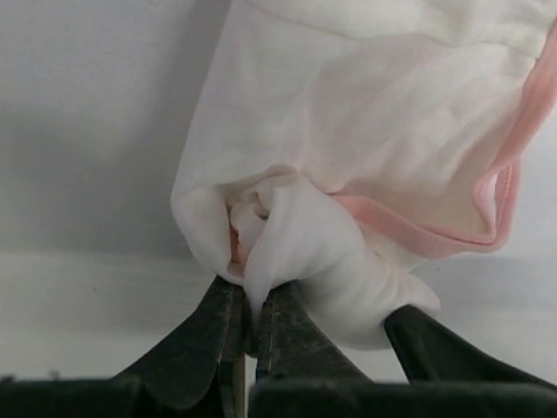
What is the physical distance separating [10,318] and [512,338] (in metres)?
0.239

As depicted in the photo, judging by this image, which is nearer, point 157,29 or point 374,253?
point 157,29

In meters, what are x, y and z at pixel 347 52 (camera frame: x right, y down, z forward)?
(0.016, -0.036, 0.124)

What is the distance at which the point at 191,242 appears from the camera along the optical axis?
135 millimetres

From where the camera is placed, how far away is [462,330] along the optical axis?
249mm

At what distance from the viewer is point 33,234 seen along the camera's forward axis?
5.02 inches

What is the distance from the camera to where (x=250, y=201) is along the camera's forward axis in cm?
13.6

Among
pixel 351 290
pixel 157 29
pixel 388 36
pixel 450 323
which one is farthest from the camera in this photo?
pixel 450 323

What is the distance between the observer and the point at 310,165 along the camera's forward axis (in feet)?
0.466

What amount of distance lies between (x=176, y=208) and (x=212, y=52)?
0.040 m

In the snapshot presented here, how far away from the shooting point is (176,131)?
0.121 metres

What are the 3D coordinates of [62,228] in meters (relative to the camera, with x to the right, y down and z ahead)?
(-0.052, 0.005, 0.129)

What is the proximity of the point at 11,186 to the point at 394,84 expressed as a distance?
3.63 inches

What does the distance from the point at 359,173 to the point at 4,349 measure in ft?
0.369

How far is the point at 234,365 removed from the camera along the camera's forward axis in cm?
8.3

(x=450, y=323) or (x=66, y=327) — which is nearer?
(x=66, y=327)

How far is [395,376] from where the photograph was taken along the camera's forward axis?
0.846ft

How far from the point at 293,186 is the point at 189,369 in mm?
66

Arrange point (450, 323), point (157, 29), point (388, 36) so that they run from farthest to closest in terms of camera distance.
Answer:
1. point (450, 323)
2. point (388, 36)
3. point (157, 29)

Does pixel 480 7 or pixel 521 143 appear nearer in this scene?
pixel 480 7

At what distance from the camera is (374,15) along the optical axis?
0.120 meters

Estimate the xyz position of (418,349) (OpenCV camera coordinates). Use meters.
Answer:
(0.039, 0.039, 0.148)

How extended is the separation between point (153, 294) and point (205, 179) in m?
0.046
